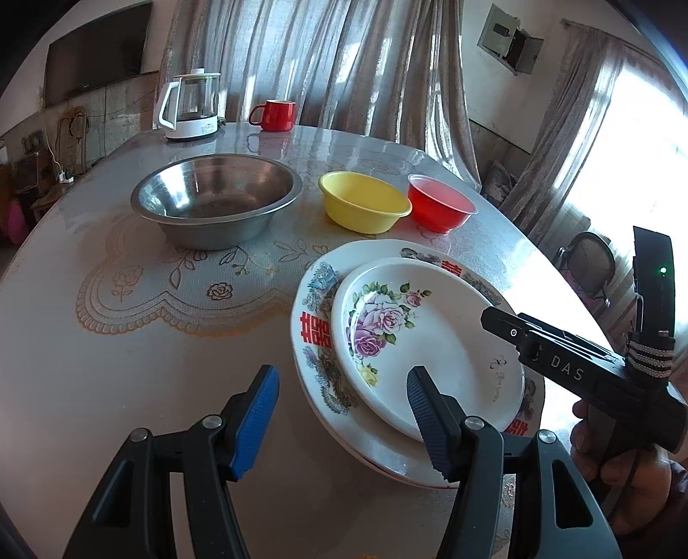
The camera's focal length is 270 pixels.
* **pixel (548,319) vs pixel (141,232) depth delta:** 8 cm.
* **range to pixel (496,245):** 41 cm.
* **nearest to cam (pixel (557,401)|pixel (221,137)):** Pixel (557,401).
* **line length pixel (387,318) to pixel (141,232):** 27 cm.
